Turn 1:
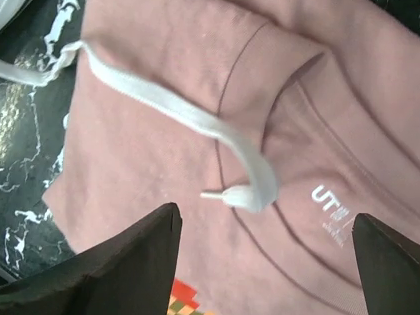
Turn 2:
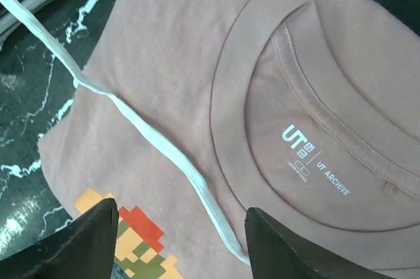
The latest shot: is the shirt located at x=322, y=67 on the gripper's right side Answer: Yes.
